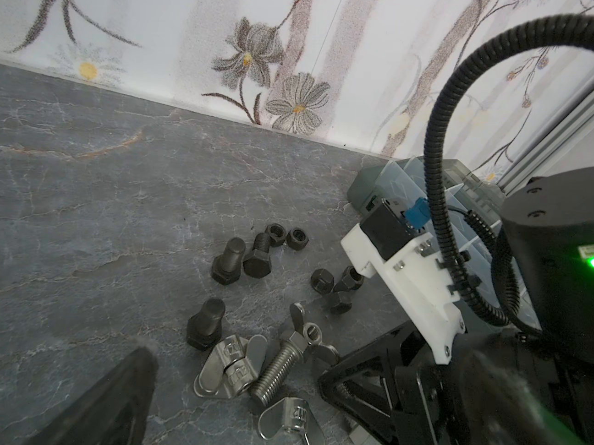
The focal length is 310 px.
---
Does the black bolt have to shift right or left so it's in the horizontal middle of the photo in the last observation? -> right
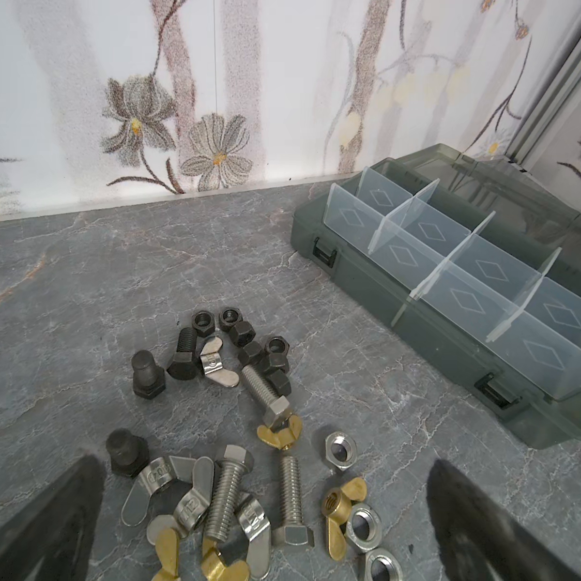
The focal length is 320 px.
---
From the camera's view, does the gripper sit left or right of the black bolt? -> right
